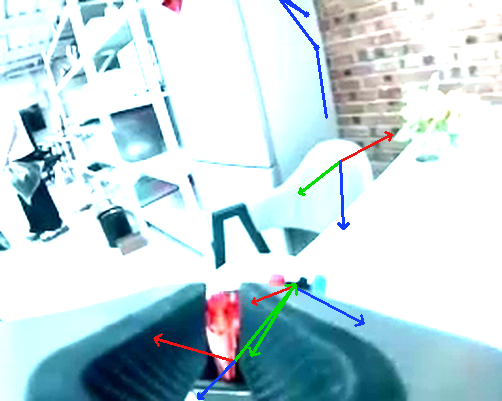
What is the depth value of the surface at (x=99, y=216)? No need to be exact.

7 feet.

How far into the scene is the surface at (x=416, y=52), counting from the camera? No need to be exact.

3 feet.

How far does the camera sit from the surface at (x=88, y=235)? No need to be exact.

8 feet.

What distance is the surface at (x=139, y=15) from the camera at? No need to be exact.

4 feet.

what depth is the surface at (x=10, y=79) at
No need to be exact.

11 feet.

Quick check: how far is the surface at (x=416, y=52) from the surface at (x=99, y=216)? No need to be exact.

8 feet.

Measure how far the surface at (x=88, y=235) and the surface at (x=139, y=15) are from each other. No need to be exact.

7 feet.

